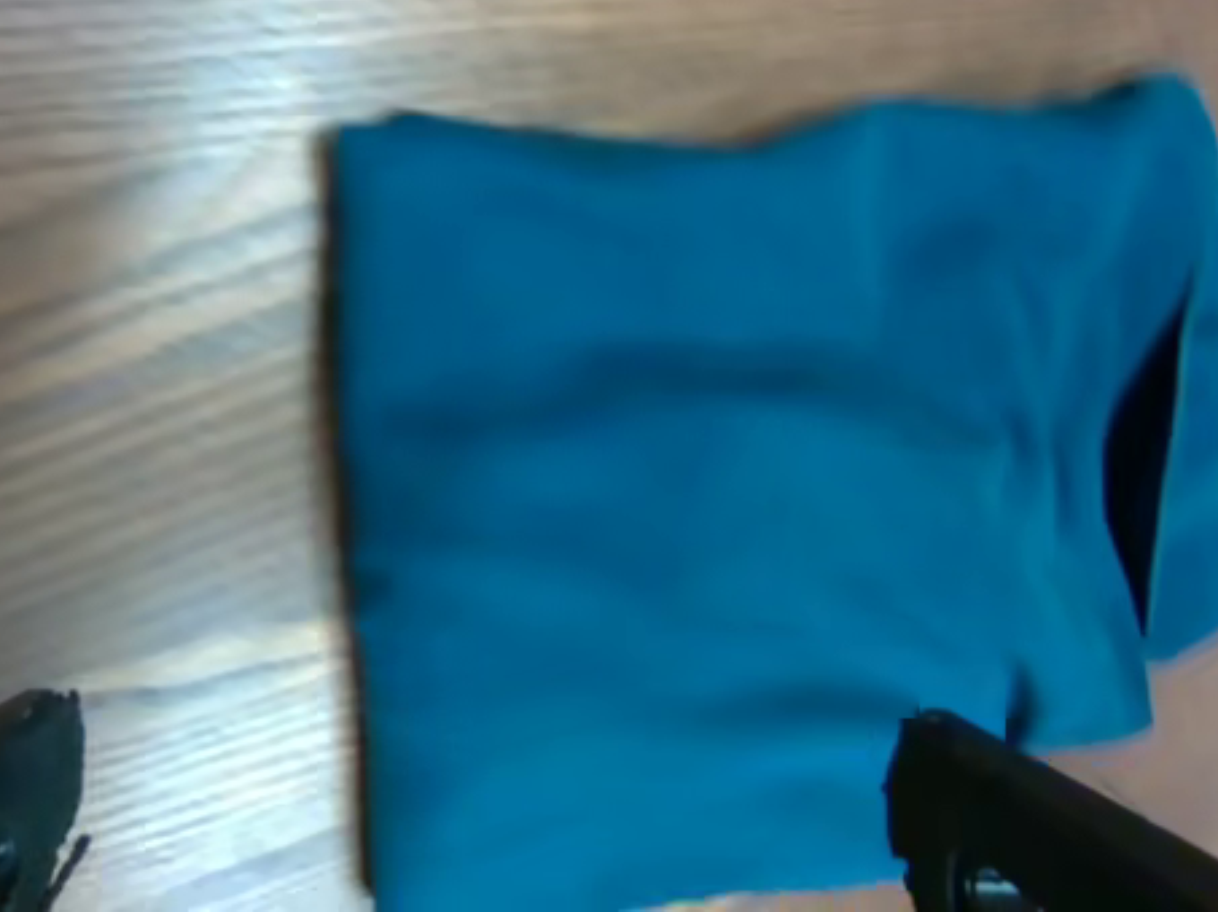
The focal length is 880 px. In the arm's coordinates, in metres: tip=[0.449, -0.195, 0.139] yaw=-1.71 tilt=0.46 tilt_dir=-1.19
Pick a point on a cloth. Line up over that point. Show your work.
Cloth: at (802, 399)
Spot straight below the gripper: (264, 438)
Gap right in the image ≈ 0.144 m
Gap up in the image ≈ 0.007 m
Image right, in the arm's axes = (cos(yaw), sin(yaw)) = (cos(-1.71), sin(-1.71)) = (-0.139, -0.990)
Image up, in the arm's axes = (-sin(yaw), cos(yaw)) = (0.990, -0.139)
Move = gap right × image right + gap up × image up = 0.144 × (-0.139, -0.990) + 0.007 × (0.990, -0.139) = (-0.013, -0.144) m
New position = tip + move = (0.449, -0.195) + (-0.013, -0.144) = (0.436, -0.339) m
Length of the move = √((-0.013)² + (-0.144)²) = 0.145 m
Lined up before the move (within 0.02 m)? 0.145 ≥ 0.02, so no
